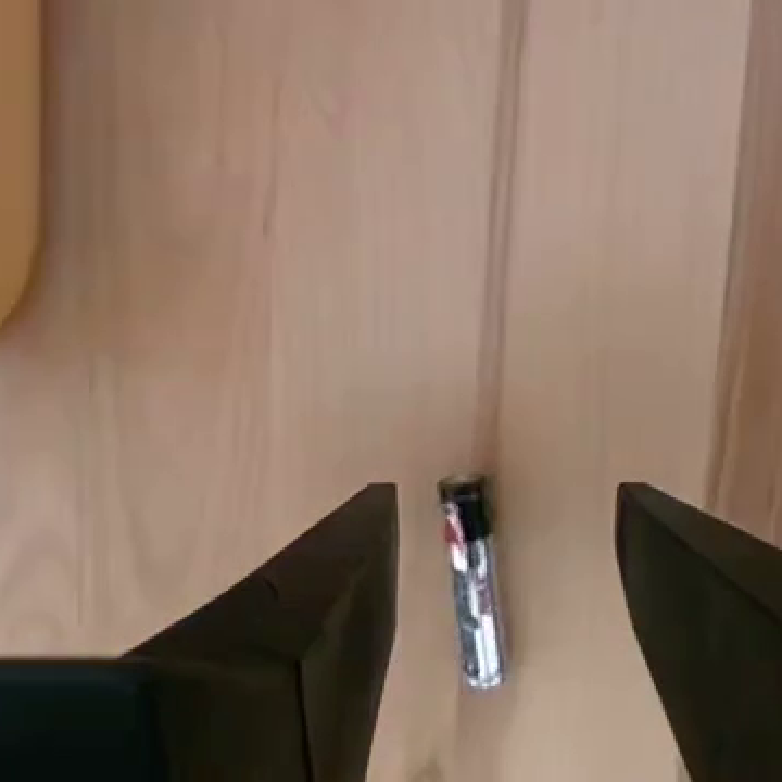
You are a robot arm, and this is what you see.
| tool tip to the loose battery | 5 centimetres |
